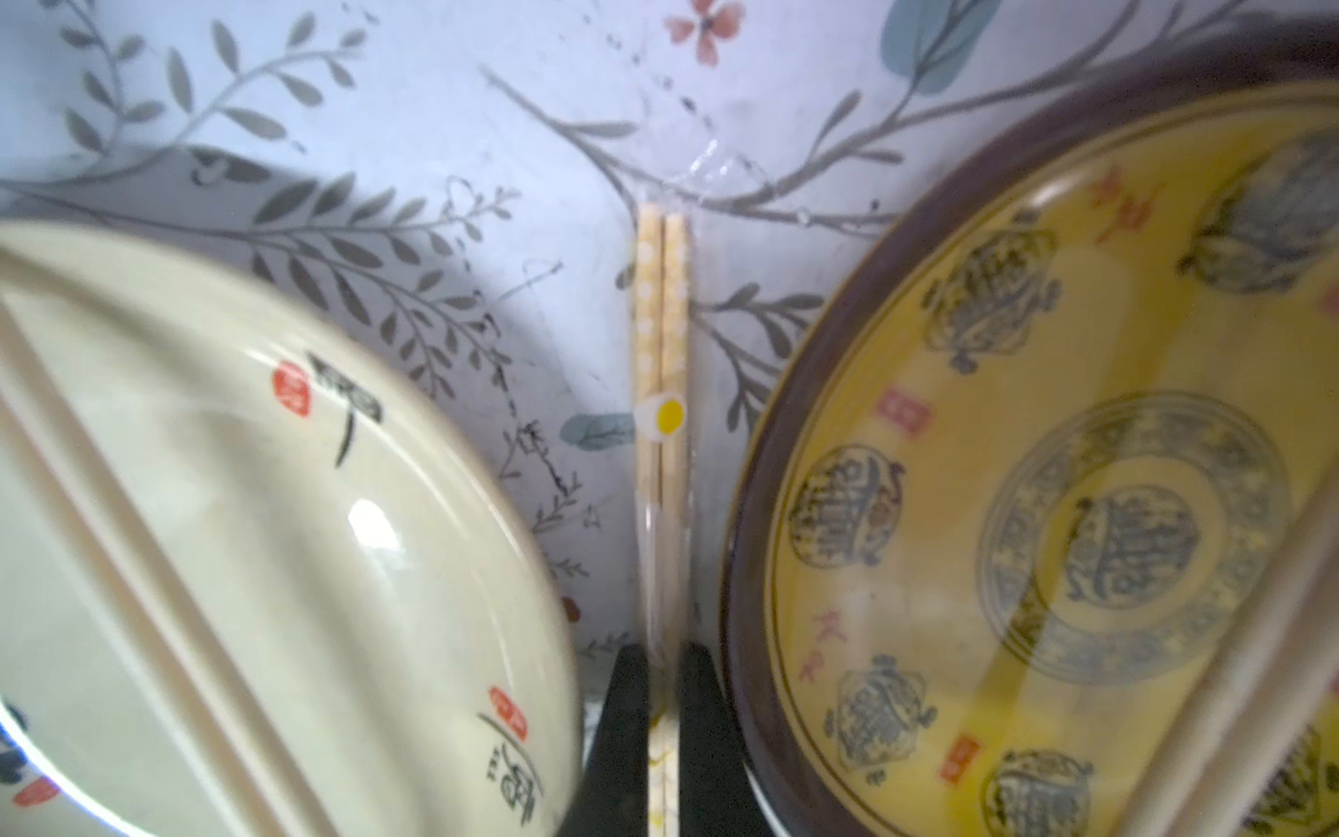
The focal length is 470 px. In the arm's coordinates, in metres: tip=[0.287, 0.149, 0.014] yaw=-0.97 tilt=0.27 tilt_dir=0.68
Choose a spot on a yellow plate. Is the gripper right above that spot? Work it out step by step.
Yellow plate: at (1053, 446)
Spot straight below the gripper: (667, 676)
Offset right in the image ≈ 0.068 m
Offset up in the image ≈ 0.046 m
Image right, in the arm's axes = (cos(yaw), sin(yaw)) = (cos(-0.97), sin(-0.97)) = (0.565, -0.825)
Image up, in the arm's axes = (-sin(yaw), cos(yaw)) = (0.825, 0.565)
Move = offset right * image right + offset up * image up = 0.068 * (0.565, -0.825) + 0.046 * (0.825, 0.565) = (0.076, -0.030) m
Goal = tip + move = (0.287, 0.149) + (0.076, -0.030) = (0.363, 0.119) m
Length of the move = sqrt(0.076^2 + (-0.030)^2) = 0.082 m
Lined up (within 0.02 m)? 0.082 >= 0.02, so no
